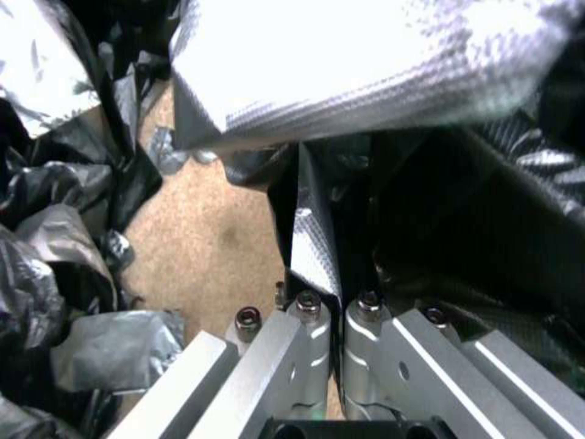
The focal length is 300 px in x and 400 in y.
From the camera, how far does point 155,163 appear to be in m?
0.393

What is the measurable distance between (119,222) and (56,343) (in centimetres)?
13.8

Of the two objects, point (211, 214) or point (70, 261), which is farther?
point (211, 214)

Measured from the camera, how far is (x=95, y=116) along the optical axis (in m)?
0.314

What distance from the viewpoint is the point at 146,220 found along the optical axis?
367 millimetres

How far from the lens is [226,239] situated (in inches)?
13.79

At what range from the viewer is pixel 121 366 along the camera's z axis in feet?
0.927

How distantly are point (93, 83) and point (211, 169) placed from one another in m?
0.140

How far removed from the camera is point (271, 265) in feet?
1.106

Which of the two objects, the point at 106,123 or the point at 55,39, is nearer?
the point at 55,39

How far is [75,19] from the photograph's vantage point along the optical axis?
0.976 ft

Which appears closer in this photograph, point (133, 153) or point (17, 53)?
point (17, 53)

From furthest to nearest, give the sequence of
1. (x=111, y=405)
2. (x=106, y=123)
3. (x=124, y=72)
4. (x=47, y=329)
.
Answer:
(x=124, y=72) → (x=106, y=123) → (x=111, y=405) → (x=47, y=329)

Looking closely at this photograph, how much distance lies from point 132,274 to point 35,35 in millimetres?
194

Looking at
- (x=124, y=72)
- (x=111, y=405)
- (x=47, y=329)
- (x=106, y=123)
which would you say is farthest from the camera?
(x=124, y=72)

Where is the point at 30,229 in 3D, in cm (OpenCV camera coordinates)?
(-23.7, 0.7, 26.8)

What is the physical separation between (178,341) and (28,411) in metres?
0.114

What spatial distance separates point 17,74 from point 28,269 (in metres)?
0.131

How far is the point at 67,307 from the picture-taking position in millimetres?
272

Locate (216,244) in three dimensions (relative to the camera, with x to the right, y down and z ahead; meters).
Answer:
(-0.089, 0.023, 0.349)

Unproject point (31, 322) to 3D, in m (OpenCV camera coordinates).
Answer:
(-0.203, 0.061, 0.230)

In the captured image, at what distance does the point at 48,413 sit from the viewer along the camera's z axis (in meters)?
0.240

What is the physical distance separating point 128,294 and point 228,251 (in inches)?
4.61
